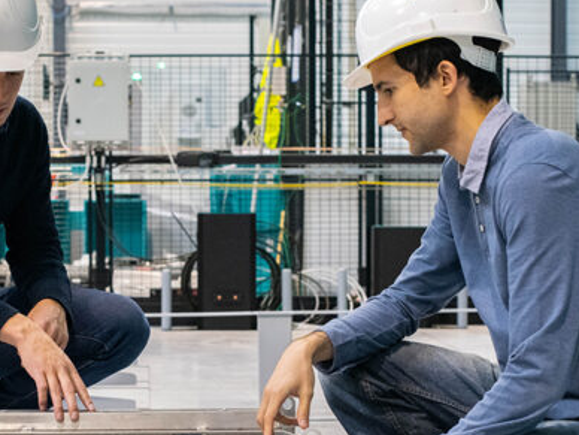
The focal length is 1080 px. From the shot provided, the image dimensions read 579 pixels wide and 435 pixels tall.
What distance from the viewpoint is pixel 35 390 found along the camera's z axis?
7.68 feet

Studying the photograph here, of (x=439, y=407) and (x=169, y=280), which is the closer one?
(x=439, y=407)

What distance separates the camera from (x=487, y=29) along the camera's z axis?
6.08 feet

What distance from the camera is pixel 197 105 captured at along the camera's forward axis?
9005mm

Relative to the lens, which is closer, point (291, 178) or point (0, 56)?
point (0, 56)

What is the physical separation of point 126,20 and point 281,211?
4576 millimetres

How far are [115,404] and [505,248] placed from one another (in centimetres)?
226

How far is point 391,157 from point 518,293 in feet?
18.0

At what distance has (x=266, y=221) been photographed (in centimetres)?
796

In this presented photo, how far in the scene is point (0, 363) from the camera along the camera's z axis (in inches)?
87.0

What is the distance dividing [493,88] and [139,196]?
634cm

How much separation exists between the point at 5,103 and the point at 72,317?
48 cm

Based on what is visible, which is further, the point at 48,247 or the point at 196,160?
the point at 196,160

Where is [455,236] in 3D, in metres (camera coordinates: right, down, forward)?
(0.30, 0.04, 2.00)

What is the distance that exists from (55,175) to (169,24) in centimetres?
484

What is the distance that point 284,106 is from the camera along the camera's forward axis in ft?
25.5

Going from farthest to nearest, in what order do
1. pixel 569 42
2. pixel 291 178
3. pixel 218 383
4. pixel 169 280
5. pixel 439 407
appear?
pixel 569 42, pixel 291 178, pixel 169 280, pixel 218 383, pixel 439 407

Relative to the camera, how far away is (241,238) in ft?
23.4

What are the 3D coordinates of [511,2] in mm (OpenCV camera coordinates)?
(2424, -2360, 12113)

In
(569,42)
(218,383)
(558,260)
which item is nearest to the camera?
(558,260)

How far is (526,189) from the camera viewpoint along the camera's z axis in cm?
167

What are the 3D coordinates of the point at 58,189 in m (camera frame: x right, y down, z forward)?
(-1.62, -0.20, 7.48)

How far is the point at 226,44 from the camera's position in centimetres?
1189
